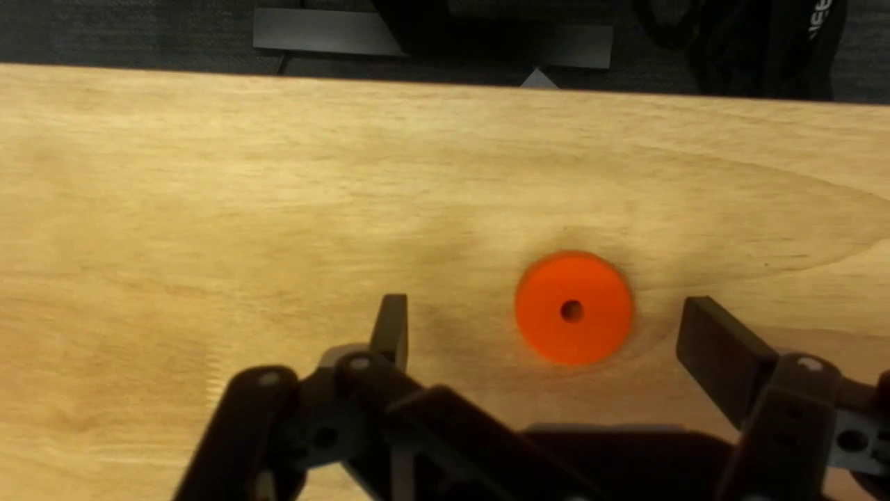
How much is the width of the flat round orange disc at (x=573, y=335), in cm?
4 cm.
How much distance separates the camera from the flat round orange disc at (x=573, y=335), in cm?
16 cm.
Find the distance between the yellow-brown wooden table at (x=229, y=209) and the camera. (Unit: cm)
18 cm.
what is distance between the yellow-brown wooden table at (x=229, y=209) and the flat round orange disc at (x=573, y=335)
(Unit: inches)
5 in.
